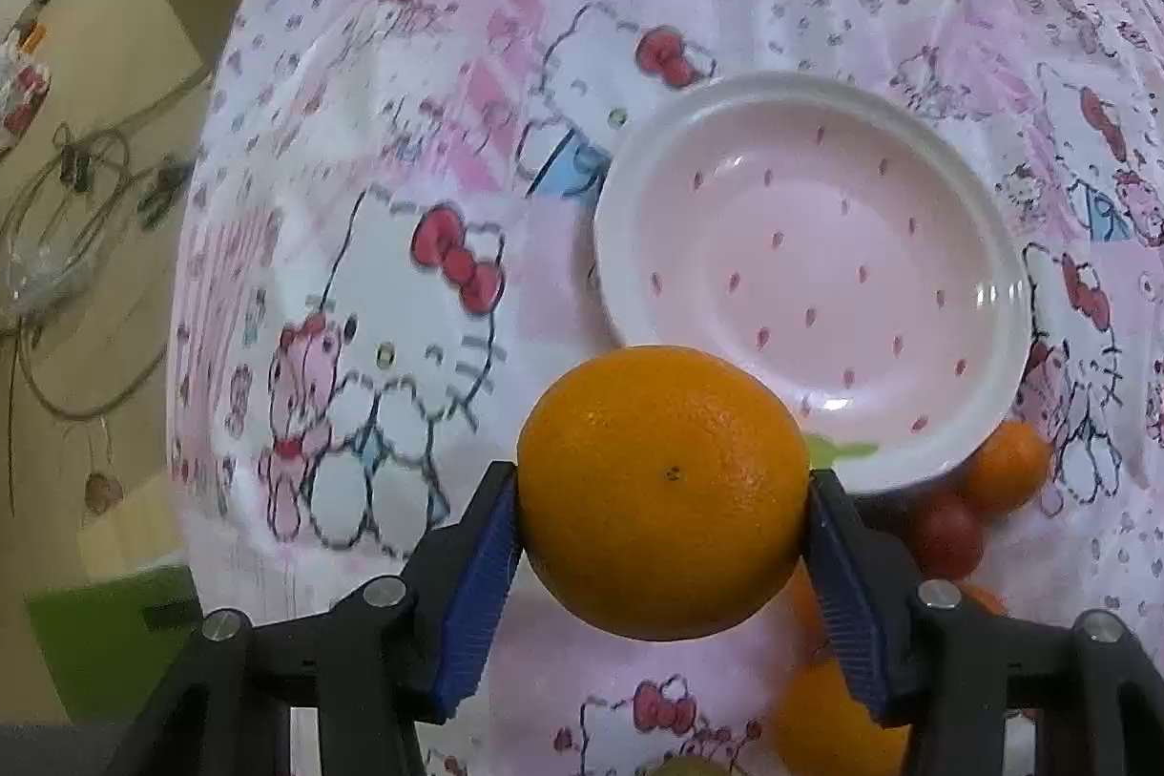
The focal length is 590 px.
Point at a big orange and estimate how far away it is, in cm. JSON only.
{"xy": [662, 492], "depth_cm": 9.8}
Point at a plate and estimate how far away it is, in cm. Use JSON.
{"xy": [991, 215], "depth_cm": 25.4}
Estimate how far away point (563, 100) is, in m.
0.26
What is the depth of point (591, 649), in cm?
17.8
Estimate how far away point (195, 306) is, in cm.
23.3
